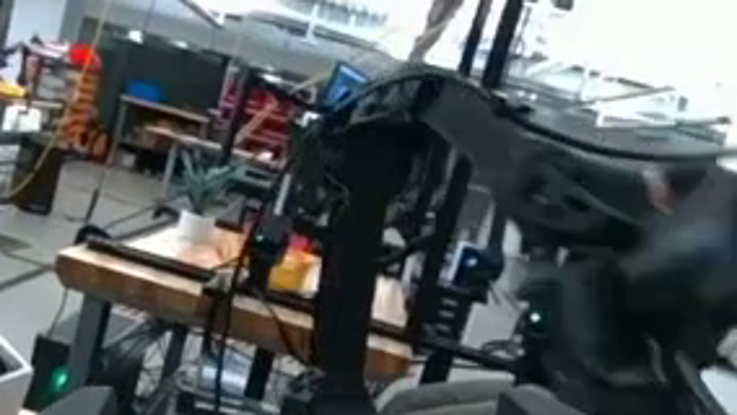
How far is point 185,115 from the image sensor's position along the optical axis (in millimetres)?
5208

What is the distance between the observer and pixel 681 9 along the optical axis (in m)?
4.913

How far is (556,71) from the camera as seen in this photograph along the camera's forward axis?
506.3cm

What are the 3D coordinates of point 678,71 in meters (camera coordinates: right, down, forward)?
(1.663, -0.729, 4.958)

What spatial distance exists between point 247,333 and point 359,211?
3.816 ft

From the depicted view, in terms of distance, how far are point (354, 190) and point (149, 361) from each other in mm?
2258

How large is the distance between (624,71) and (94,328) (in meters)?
3.842

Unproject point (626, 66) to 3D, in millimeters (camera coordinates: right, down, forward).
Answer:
(1410, -774, 5026)

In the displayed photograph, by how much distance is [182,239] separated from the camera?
7.383ft

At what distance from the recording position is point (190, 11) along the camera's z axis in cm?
521.7

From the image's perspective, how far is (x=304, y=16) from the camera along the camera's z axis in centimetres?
518.4

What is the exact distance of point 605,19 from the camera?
197.81 inches

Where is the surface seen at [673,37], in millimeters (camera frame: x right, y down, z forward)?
(1629, -910, 4953)

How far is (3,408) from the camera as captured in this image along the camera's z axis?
1.976ft

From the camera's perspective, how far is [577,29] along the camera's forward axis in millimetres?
5051
